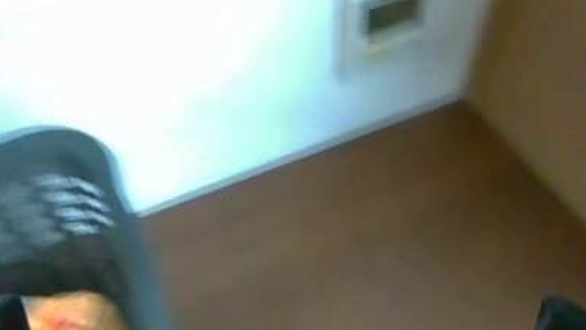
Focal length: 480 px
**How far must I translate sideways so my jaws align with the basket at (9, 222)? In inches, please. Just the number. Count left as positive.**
9.7

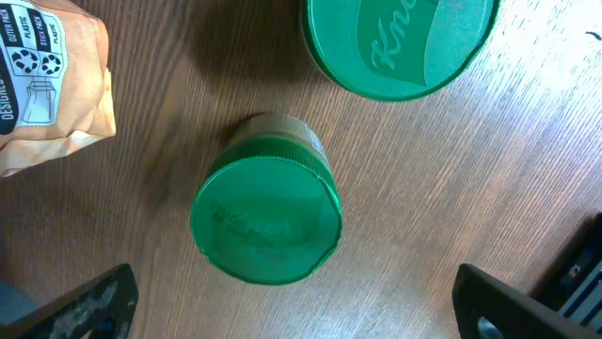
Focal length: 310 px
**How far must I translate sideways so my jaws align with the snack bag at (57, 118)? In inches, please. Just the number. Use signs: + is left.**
4.8

